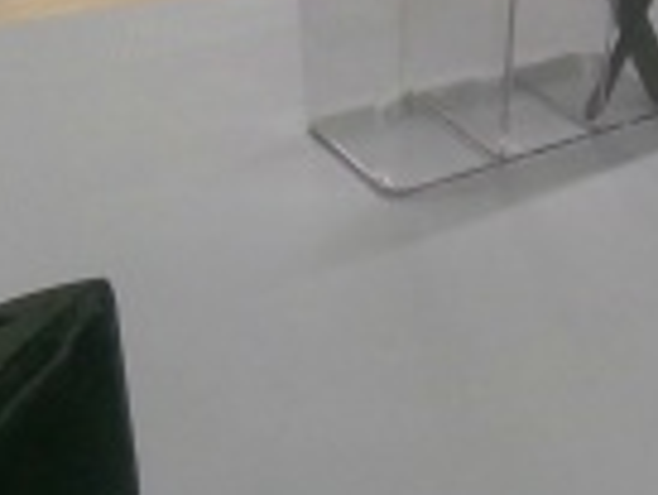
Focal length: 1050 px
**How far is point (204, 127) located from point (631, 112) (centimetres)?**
~14.7 cm

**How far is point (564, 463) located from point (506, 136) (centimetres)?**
~13.2 cm

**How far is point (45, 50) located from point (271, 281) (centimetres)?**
~17.9 cm

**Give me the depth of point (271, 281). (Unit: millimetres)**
~290 mm

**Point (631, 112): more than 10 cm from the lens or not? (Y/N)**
Y

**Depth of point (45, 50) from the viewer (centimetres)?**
~41.9 cm

